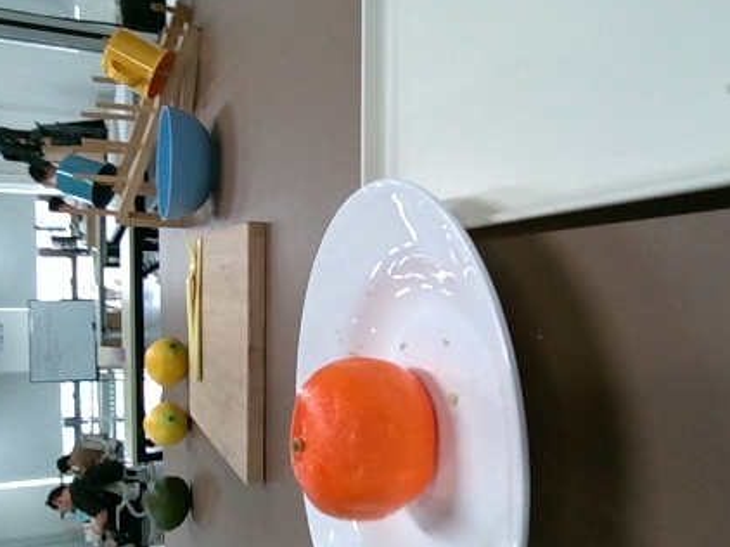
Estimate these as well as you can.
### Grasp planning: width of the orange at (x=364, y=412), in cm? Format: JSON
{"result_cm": 6.2}

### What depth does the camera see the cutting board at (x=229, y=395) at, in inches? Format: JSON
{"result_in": 26.2}

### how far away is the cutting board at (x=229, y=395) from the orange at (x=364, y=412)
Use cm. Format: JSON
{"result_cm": 41.6}

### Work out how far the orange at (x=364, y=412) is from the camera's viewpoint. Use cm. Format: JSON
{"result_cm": 27.6}

